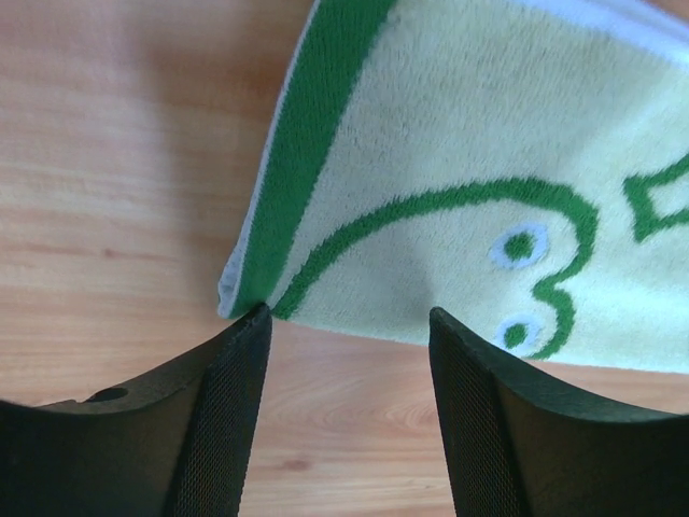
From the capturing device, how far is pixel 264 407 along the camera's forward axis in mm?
189

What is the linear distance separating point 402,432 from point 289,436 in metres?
0.06

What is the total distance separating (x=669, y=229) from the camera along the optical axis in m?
0.15

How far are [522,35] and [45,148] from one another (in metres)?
0.12

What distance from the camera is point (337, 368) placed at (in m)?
0.18

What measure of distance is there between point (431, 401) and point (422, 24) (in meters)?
0.17

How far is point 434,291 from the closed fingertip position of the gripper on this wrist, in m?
0.03

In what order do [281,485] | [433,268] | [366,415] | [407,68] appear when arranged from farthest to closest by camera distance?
[281,485], [366,415], [433,268], [407,68]

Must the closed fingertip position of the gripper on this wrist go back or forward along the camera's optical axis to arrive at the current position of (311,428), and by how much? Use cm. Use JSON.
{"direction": "forward", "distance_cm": 5.7}

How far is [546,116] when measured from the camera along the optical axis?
0.12 m

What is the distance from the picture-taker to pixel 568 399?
0.07 m

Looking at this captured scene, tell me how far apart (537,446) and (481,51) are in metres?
0.09

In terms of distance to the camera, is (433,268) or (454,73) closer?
(454,73)

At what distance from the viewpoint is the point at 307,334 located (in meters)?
0.16

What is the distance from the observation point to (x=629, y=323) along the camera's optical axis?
0.601ft

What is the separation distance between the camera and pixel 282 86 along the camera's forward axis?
103mm

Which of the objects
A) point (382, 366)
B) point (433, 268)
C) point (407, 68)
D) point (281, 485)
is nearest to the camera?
point (407, 68)

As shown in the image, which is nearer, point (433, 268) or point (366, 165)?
point (366, 165)

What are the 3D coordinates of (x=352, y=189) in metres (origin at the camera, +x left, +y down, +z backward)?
(0.000, -0.021, -0.125)

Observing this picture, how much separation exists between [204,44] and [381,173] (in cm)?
5.6

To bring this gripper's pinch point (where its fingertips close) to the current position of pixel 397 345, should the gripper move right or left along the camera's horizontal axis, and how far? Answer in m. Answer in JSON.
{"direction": "right", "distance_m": 0.020}

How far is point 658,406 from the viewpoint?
0.25 meters

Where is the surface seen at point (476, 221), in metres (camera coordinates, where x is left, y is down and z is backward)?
(-0.040, -0.013, -0.136)

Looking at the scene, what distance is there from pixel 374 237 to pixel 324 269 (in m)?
0.02

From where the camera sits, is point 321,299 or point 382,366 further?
point 382,366

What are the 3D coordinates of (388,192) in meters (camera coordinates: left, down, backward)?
(-0.011, -0.021, -0.126)

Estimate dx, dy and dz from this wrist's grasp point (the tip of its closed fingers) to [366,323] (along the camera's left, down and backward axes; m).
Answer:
(-0.007, 0.003, -0.009)
